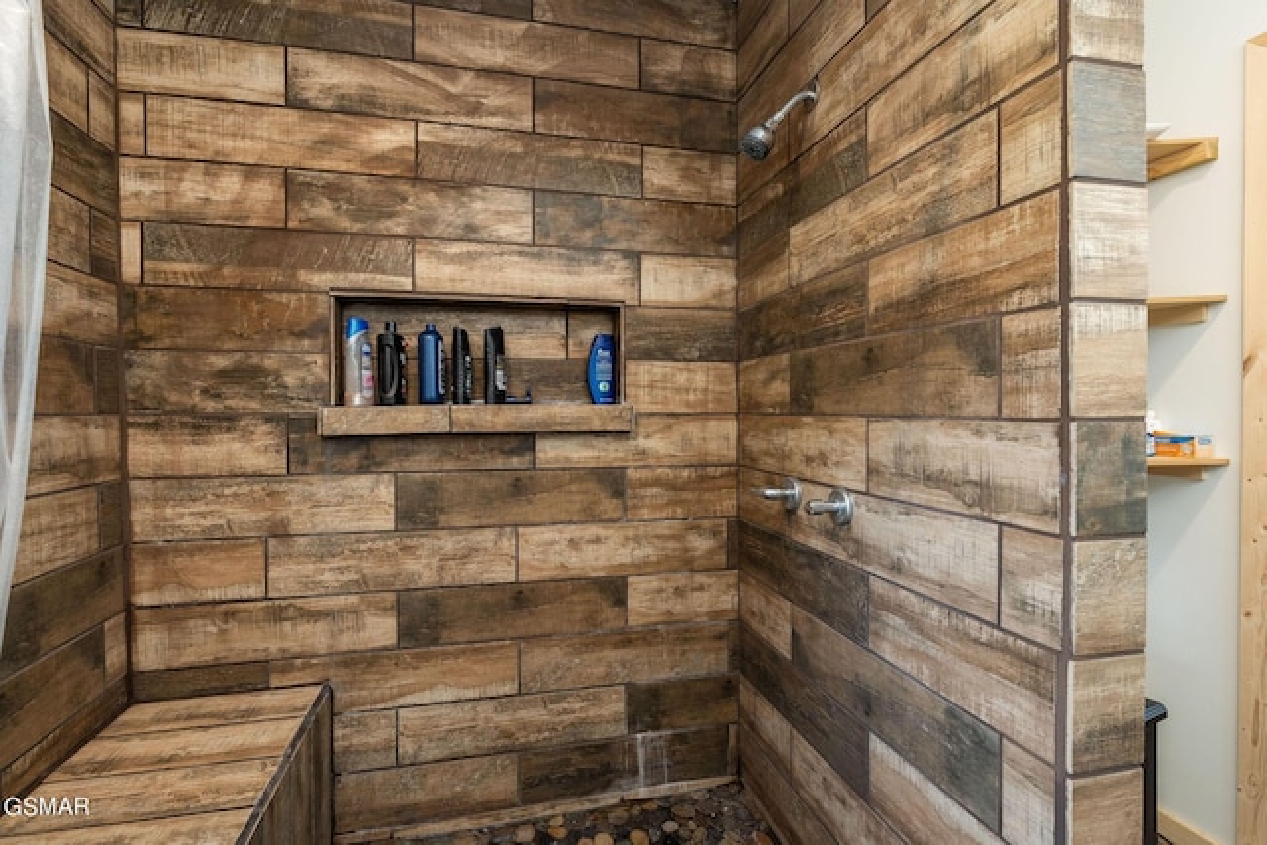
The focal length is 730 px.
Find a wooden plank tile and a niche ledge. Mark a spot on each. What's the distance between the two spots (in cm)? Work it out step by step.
Wooden plank tile: pixel (274, 260), depth ≈ 165.4 cm
Niche ledge: pixel (472, 418), depth ≈ 171.0 cm
Offset in the image plane ≈ 56.7 cm
Depth offset = 171.0 - 165.4 = 5.6 cm
Straight-line distance = √(offset in the image plane² + depth offset²) = √(56.7² + 5.6²) = 57.0 cm
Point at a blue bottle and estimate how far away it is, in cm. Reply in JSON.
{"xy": [430, 367], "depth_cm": 170.3}
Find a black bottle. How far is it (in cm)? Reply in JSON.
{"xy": [390, 367], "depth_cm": 168.6}
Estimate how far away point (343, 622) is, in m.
1.71
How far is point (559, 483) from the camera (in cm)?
181.3
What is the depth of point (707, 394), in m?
1.91
